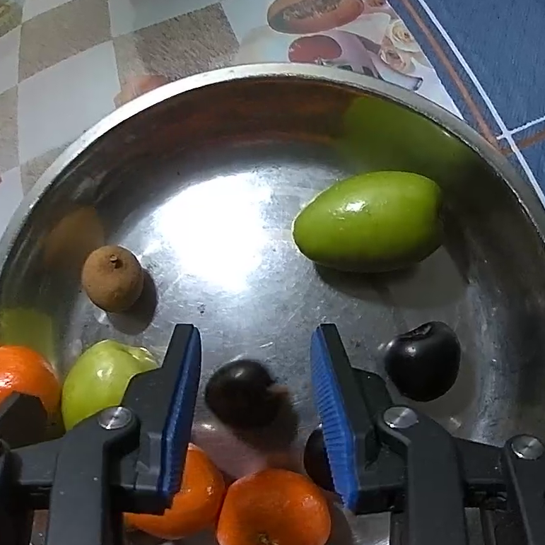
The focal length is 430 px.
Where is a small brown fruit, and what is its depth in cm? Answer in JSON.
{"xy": [114, 278], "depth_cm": 16.3}
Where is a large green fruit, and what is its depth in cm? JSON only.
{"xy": [367, 222], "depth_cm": 14.3}
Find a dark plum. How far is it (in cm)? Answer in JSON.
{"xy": [248, 394], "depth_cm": 14.3}
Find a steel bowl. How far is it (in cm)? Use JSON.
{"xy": [530, 249], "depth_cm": 13.5}
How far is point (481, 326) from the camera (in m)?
0.152
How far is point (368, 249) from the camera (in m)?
0.145
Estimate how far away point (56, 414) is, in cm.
13.7
